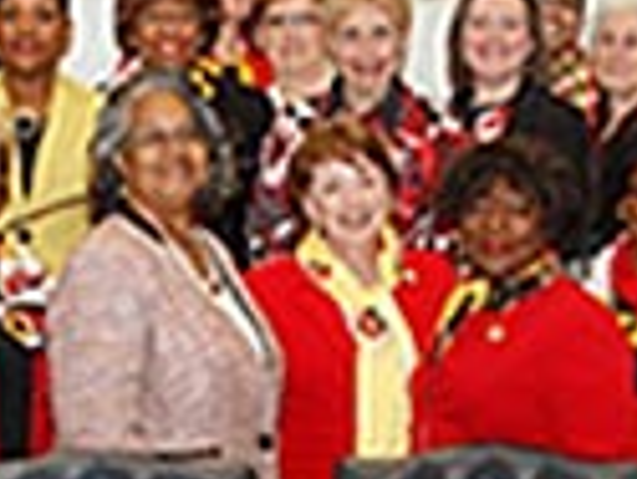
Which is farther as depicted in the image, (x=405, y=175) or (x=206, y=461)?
(x=405, y=175)

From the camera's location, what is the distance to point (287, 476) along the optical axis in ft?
28.1

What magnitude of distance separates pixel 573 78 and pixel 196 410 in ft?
6.00

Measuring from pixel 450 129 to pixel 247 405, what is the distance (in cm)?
149

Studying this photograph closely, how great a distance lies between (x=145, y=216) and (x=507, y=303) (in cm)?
72

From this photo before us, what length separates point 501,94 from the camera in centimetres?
958

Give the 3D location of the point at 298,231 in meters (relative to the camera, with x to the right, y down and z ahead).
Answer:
(-0.04, -0.02, 9.19)

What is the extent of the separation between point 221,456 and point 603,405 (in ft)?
2.52

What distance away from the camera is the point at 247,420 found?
27.2 feet

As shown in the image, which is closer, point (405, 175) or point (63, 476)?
point (63, 476)

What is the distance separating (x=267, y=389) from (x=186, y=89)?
3.59ft

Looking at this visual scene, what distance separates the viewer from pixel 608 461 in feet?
26.0

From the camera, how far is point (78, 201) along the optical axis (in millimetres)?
9460

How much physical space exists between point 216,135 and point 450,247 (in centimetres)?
54

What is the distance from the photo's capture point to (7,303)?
8595mm

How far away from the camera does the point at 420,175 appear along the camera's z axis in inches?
375

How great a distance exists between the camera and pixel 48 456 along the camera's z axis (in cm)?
802

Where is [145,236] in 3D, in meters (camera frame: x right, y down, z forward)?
(-0.33, 0.00, 8.39)

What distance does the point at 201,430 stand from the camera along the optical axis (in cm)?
820

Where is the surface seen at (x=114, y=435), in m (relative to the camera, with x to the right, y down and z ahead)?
(-0.38, 0.36, 8.12)
